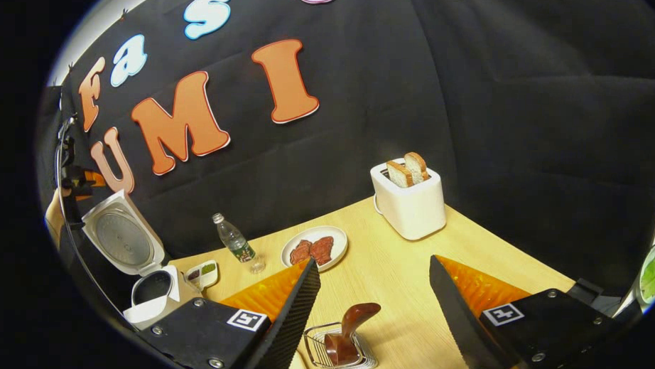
Where along the depth axis is pixel <278, 126>, counting from the camera, in cm? Answer in a sentence.
It's 71.5 cm away.

I'm trying to figure out if pixel <325, 294> or pixel <197, 267> is closer to the camera. Which? Answer in a sentence.
Pixel <325, 294> is closest.

please estimate depth for pixel <415, 84>
In cm, please. Answer in a sentence.
The camera is 72.8 cm from pixel <415, 84>.

Am I right that pixel <526, 61> is closer to the camera than pixel <239, 306>, or not?
No.

